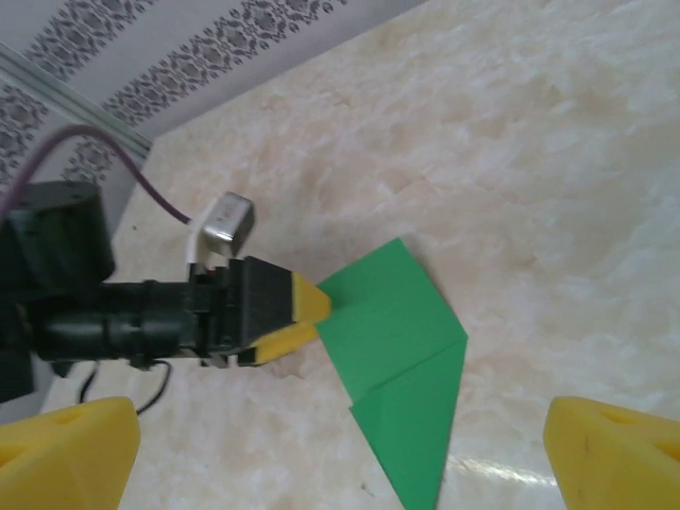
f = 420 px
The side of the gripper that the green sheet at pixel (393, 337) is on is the right.
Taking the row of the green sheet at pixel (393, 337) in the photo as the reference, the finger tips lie below it.
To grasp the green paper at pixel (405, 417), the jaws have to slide right.
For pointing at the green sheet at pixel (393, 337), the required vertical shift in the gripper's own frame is down.
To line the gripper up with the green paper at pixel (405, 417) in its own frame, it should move 4 cm right and 15 cm down.
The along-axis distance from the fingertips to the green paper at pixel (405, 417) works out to 14 cm.
